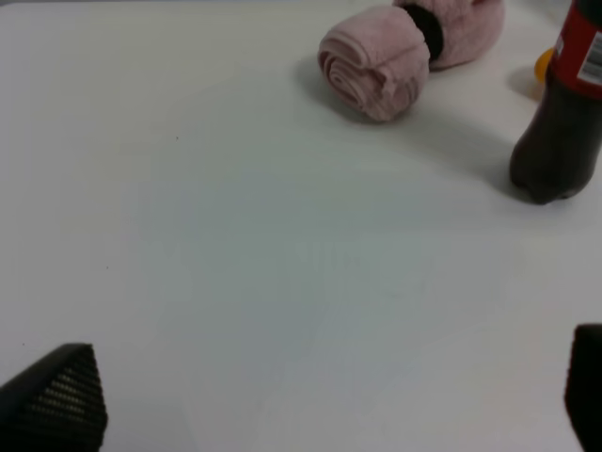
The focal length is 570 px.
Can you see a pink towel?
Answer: Yes.
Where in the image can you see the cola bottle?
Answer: (562, 123)
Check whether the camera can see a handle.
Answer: No.
